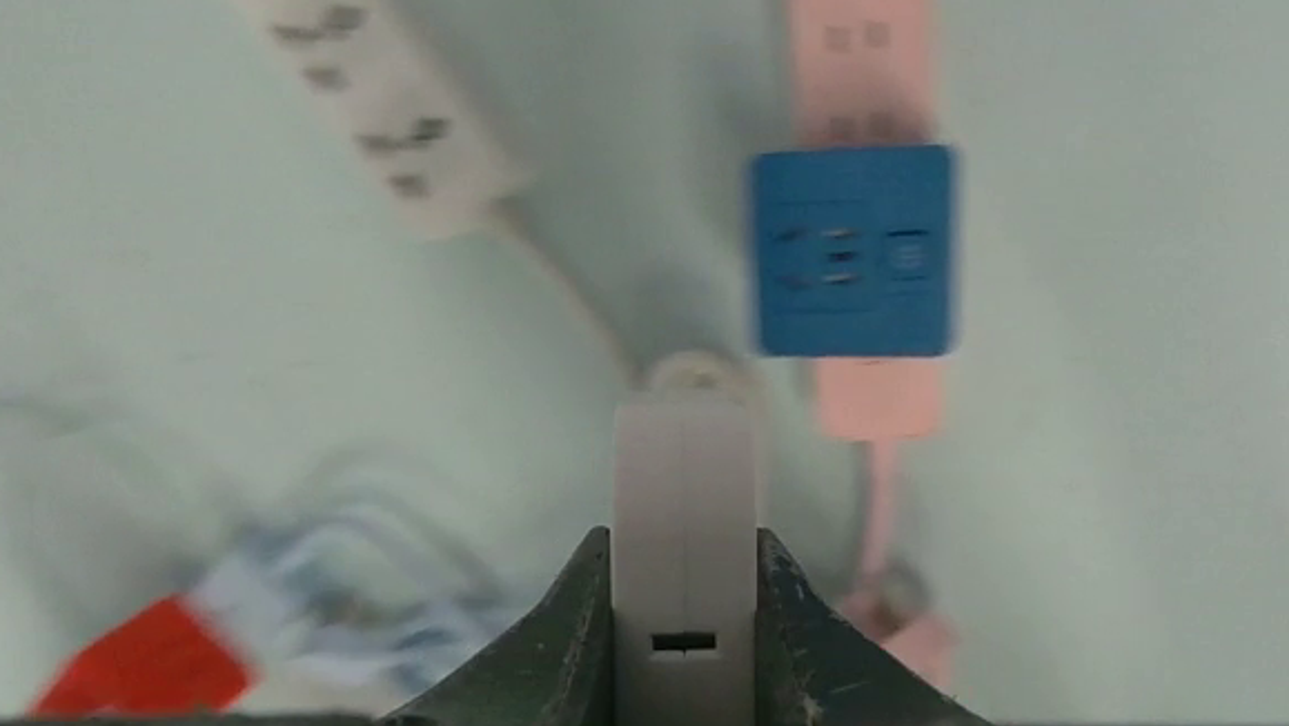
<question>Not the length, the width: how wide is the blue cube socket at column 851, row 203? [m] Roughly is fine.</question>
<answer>0.05 m</answer>
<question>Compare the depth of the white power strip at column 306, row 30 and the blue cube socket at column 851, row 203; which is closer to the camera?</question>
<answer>the blue cube socket</answer>
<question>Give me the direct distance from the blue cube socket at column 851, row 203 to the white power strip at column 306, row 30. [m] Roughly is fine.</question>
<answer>0.22 m</answer>
